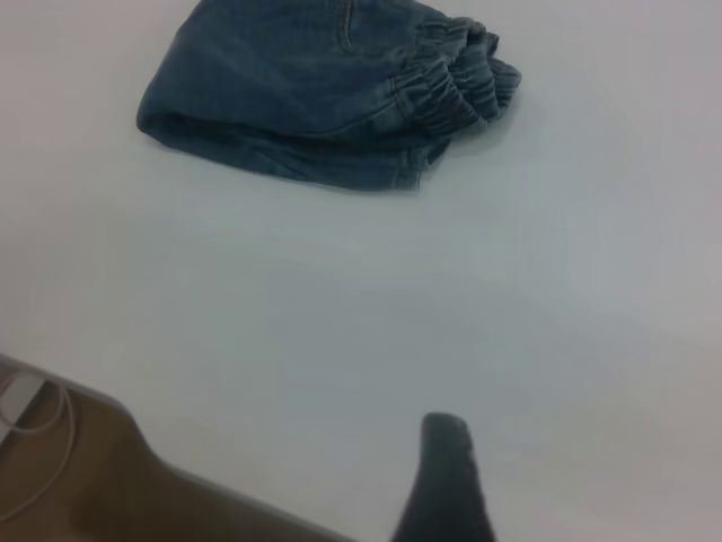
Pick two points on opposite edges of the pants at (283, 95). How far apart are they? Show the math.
Actual size ≈ 29.6 cm
Opposite edges: (143, 95), (513, 95)
Apparent size = 513 − 143 = 370 px
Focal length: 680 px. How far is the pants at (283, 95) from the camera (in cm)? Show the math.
Distance = focal length × actual size / apparent size = 680 × 29.6 / 370 = 54.4 cm
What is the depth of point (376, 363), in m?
0.45
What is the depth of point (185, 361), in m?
0.46
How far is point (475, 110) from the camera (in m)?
0.53
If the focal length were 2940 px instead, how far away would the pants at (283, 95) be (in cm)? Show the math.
Distance = focal length × actual size / apparent size = 2940 × 29.6 / 370 = 235.2 cm
